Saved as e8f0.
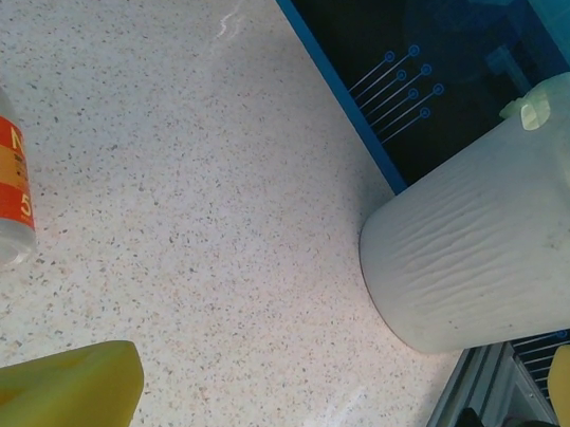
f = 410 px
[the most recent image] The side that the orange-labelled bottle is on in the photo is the left.
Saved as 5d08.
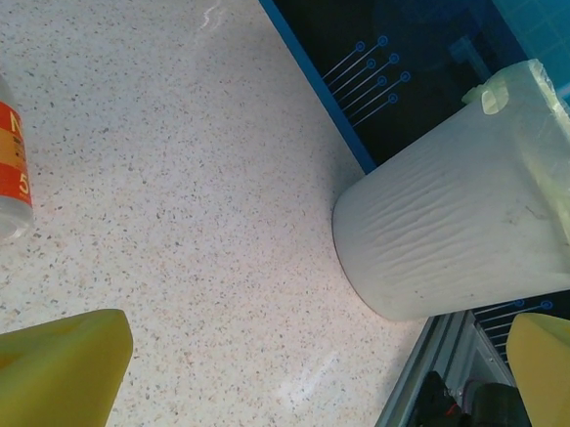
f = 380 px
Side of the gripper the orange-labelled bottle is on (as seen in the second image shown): left
